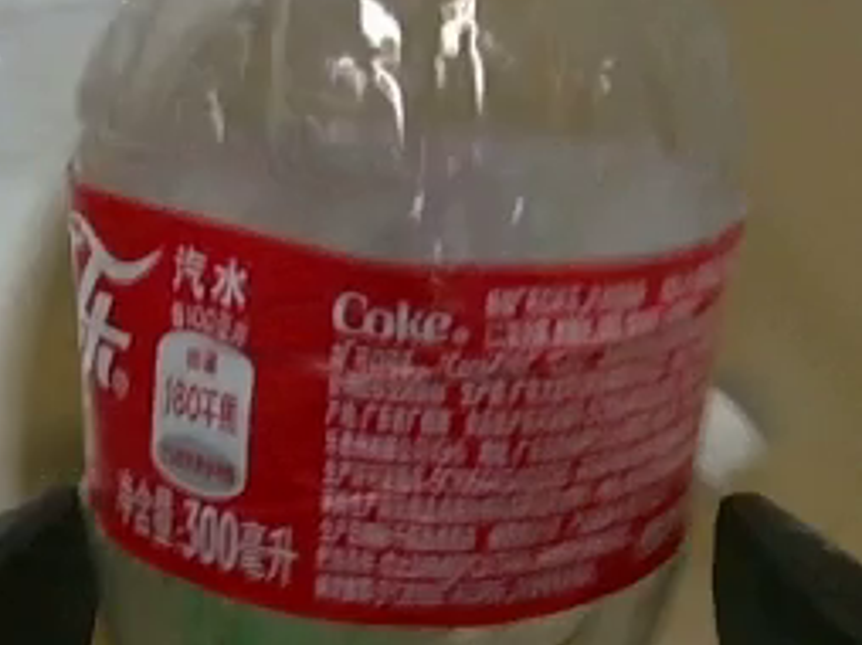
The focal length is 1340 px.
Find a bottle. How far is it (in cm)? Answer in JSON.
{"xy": [408, 208], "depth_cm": 11.3}
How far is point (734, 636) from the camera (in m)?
0.138
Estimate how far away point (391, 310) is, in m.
0.113
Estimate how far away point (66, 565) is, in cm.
13.9
